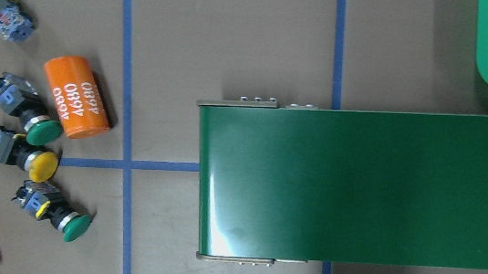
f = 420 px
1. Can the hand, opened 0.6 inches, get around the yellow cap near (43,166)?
Nope.
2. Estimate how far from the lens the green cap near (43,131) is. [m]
0.46 metres.
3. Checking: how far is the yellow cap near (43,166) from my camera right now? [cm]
47 centimetres.
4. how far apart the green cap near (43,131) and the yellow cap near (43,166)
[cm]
4 centimetres.
